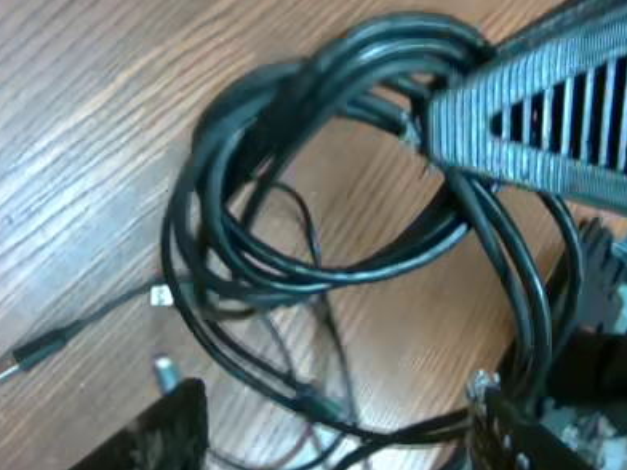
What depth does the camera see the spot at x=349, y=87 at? It's about 10.9 cm away.
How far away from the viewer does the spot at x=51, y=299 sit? 31.7 cm.
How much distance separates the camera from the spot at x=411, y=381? It's about 40.2 cm away.
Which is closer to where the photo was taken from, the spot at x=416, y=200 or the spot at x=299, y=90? The closer one is the spot at x=299, y=90.
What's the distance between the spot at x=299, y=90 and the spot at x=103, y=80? I get 27.2 cm.
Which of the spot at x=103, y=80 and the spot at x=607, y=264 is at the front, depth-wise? The spot at x=103, y=80 is closer.
